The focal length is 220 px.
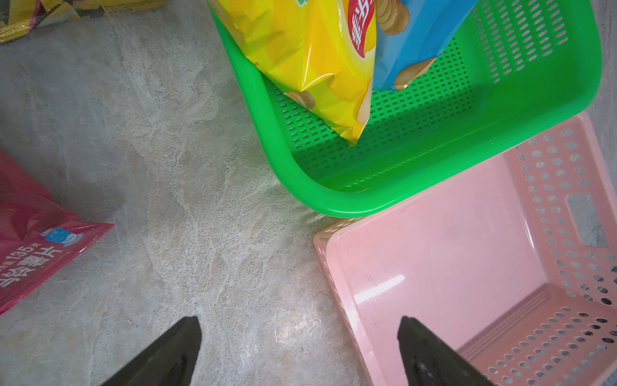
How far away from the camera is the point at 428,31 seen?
19.5 cm

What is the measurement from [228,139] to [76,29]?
0.167 meters

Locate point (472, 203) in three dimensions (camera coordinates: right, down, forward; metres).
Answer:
(0.235, 0.004, 0.295)

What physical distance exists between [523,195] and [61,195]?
1.782ft

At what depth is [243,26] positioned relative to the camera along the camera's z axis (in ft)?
0.419

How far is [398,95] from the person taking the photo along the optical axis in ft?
0.903

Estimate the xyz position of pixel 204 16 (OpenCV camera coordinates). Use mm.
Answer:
(-104, -186, 233)

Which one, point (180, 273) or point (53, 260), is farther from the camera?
point (180, 273)

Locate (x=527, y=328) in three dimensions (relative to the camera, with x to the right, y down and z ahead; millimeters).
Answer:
(298, 157, 283)

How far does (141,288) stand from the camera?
20.5cm

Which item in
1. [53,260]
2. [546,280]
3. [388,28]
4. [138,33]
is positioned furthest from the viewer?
[546,280]

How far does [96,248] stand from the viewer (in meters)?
0.200

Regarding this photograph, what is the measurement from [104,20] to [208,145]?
0.148 m

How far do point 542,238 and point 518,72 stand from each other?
21.4 centimetres

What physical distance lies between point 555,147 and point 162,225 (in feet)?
1.488

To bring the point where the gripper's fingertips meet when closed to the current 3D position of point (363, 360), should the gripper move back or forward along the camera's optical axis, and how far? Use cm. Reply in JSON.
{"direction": "forward", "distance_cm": 7.6}

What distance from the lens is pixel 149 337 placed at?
204mm

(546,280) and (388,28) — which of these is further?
(546,280)

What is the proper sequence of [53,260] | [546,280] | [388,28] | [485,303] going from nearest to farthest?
[53,260] < [388,28] < [485,303] < [546,280]

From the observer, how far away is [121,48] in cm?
21.4

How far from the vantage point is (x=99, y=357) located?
0.638 feet

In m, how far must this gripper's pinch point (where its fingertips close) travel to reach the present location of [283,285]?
0.146

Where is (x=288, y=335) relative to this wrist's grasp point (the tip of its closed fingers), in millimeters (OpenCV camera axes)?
(-14, 86, 138)

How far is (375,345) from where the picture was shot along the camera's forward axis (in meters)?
0.252

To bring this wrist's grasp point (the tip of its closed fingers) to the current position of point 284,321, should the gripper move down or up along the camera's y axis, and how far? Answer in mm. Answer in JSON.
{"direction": "down", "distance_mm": 72}

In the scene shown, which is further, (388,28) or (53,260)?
(388,28)

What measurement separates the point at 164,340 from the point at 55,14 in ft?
0.873
